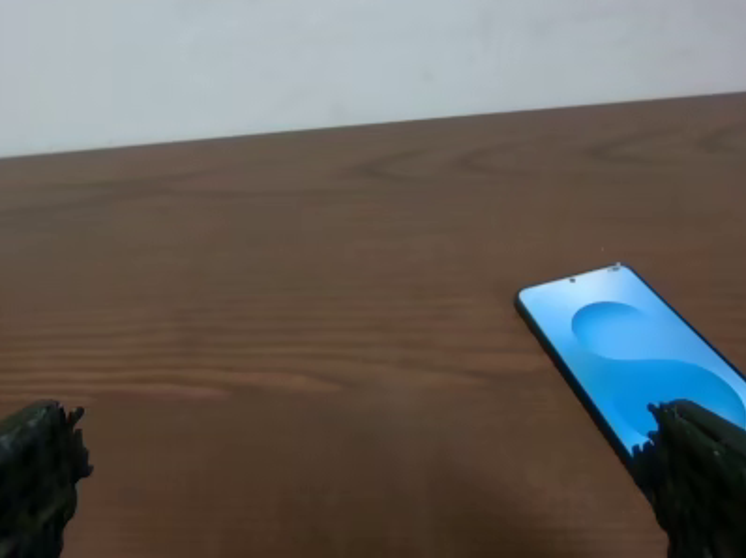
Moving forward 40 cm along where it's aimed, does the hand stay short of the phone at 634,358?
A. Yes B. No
B
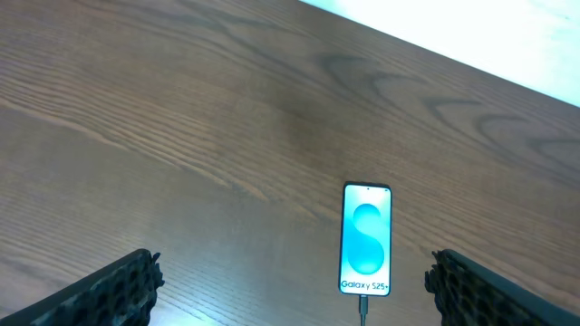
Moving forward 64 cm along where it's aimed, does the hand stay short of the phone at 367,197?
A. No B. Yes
A
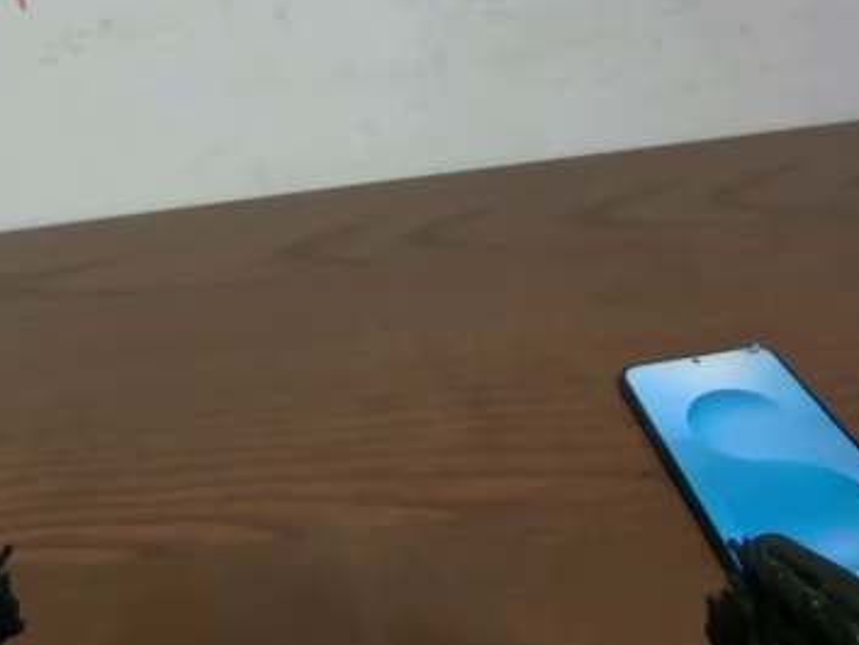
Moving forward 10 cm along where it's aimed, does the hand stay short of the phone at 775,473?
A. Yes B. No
A
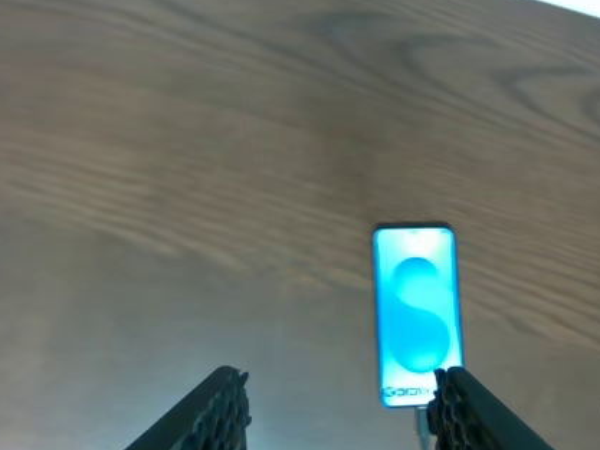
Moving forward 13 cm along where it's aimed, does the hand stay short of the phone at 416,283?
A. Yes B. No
A
